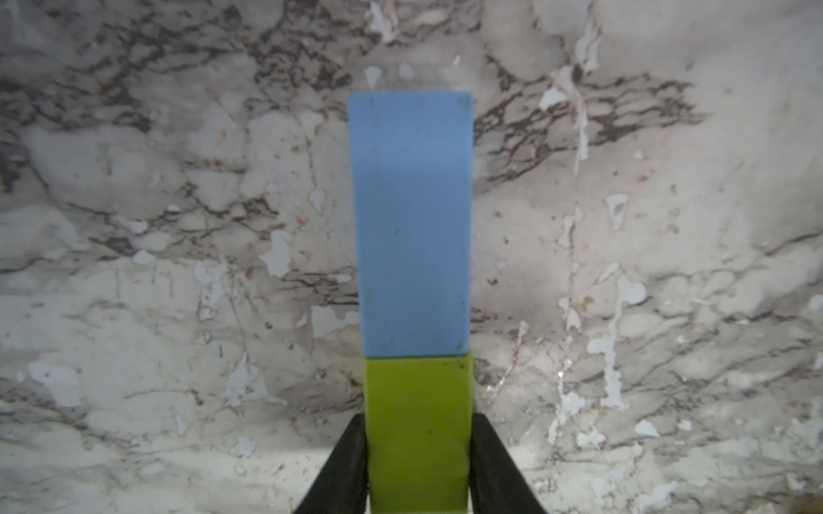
(1) from the fingertips, is the green block under 0.3 inches away
Reply YES or NO.
Solution: NO
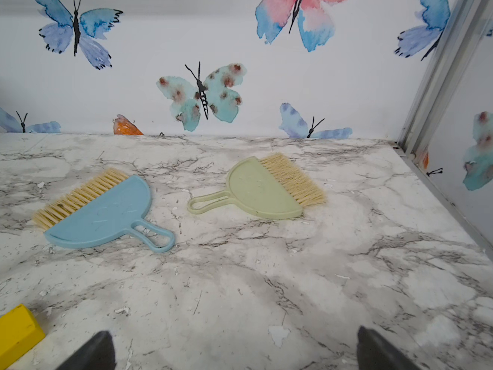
(2) from the fingertips, is the blue dustpan under 4 inches away
Reply YES or NO.
Solution: NO
